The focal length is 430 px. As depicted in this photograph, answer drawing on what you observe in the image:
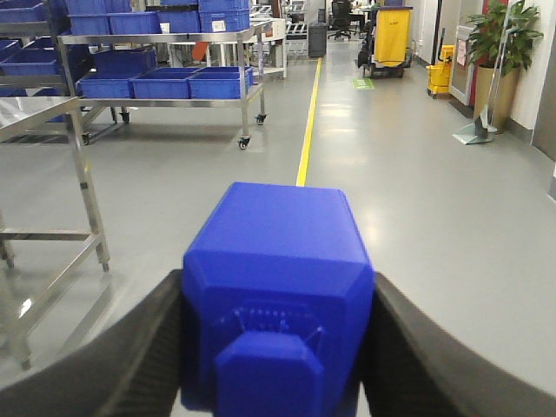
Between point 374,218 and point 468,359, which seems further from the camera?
point 374,218

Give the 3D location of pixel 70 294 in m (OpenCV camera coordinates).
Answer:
(-0.869, 0.411, 1.817)

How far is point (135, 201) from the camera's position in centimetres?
263.8

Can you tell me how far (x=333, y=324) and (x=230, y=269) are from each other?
0.083ft

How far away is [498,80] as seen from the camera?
334.3cm

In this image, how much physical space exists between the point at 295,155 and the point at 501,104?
175.0 cm

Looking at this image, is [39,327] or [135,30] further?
[135,30]

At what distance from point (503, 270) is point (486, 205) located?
0.662 m

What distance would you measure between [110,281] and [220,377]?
1967 mm

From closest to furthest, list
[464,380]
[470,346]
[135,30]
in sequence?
[464,380] < [470,346] < [135,30]

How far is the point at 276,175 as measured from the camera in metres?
2.946

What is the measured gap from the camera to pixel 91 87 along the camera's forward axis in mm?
3541

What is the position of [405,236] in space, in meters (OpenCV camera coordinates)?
(0.625, 0.204, 2.148)

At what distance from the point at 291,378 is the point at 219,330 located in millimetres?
19

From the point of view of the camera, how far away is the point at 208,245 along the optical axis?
0.106 metres

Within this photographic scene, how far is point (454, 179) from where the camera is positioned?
109.61 inches

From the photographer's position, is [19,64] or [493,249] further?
[19,64]

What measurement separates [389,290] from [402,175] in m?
2.879

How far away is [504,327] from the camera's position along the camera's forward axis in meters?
1.553

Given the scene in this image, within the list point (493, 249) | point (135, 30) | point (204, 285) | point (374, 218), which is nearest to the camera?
point (204, 285)

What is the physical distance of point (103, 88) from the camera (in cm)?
353.5

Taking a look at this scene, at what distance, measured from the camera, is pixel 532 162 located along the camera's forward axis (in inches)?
117.69

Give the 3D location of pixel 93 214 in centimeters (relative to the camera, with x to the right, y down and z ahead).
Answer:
(-77.7, 7.7, 181.6)
